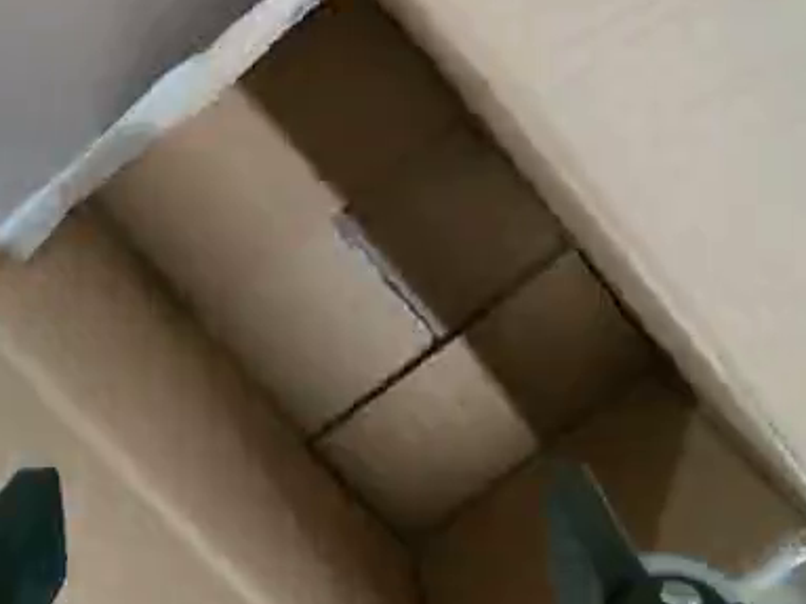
### Relative to where the hand is now, is the box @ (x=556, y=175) left or right?
right

### Guess how far the box is from the lens. Use centimeters. Digits only.
35.1

### Q: Based on the wrist camera image, which vertical direction must the end effector shift to point directly at the box?
up

